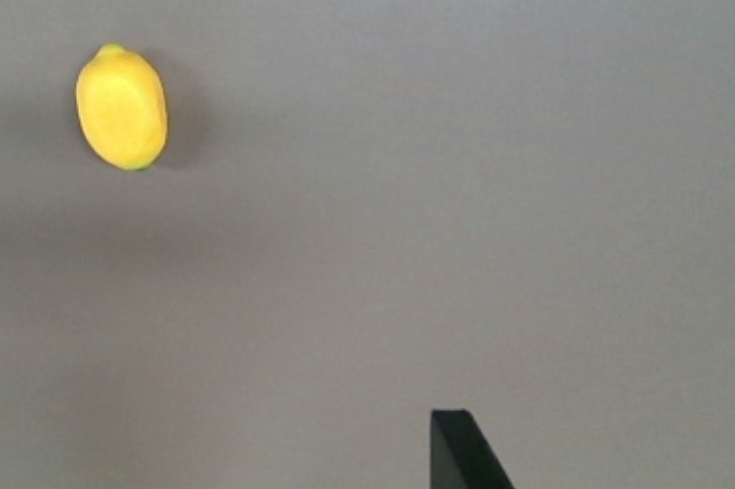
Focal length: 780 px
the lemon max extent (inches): 3.4
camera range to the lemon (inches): 21.2
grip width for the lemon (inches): 2.4
